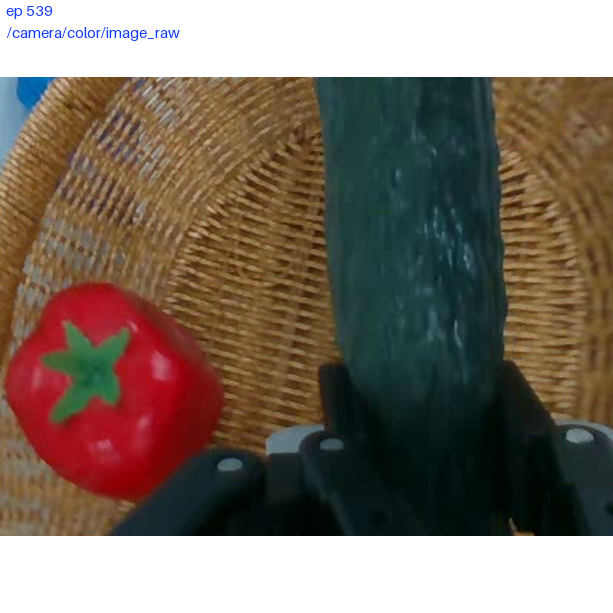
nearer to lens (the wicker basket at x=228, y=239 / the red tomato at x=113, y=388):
the red tomato
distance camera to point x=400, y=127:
166 millimetres
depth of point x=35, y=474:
354 millimetres
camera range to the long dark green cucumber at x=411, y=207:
166 millimetres
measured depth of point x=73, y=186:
367 millimetres
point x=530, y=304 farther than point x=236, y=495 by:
196 millimetres
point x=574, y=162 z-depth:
333 millimetres
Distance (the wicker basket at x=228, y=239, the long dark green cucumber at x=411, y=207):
225 millimetres
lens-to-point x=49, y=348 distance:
316 millimetres
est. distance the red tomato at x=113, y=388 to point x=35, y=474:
71 millimetres
